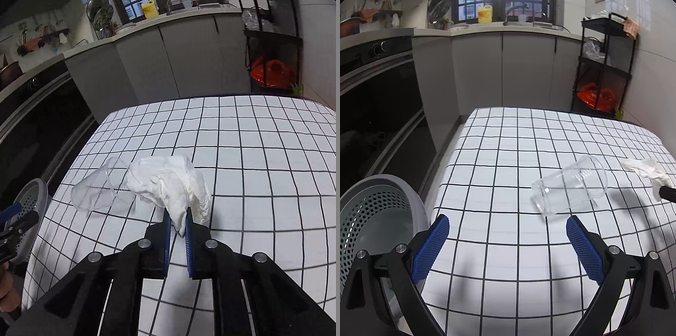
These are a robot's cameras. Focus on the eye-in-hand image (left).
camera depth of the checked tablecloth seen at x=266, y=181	18.8 centimetres
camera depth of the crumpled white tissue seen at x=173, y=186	13.5 centimetres
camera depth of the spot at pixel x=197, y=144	27.7 centimetres
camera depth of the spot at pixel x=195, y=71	94.0 centimetres
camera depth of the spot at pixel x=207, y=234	8.5 centimetres
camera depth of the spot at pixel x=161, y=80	105.6 centimetres
